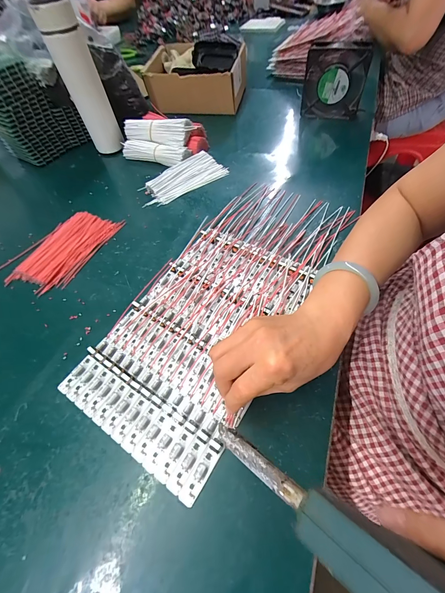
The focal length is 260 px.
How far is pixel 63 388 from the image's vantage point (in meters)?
0.299

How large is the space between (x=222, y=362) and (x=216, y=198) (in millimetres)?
340

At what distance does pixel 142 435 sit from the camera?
26.4 centimetres

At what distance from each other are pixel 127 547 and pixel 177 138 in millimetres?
603

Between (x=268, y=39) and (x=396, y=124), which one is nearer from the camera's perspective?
(x=396, y=124)

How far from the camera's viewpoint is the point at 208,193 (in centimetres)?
48.2

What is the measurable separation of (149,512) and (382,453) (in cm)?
25.7

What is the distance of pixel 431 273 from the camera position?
20.3 centimetres

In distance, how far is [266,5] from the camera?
1.291 meters

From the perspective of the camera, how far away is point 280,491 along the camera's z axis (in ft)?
0.545

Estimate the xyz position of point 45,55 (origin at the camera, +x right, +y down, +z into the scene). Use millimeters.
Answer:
(-319, -437, 481)

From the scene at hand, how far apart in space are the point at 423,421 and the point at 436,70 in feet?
3.692

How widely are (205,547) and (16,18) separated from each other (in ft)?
2.503

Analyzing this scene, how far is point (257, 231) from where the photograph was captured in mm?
405

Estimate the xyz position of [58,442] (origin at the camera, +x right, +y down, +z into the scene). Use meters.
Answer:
(-0.166, 0.149, 0.269)

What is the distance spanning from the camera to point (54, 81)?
0.492 m

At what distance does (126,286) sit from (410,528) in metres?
0.371

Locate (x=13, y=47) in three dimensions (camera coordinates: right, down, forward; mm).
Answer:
(-382, -457, 489)

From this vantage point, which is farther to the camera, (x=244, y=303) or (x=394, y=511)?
(x=244, y=303)

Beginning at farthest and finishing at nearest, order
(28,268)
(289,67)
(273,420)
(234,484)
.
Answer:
1. (289,67)
2. (28,268)
3. (273,420)
4. (234,484)

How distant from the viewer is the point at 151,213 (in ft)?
1.515

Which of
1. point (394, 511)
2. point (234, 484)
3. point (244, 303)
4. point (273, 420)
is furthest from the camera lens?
point (244, 303)

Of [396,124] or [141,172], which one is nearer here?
[141,172]
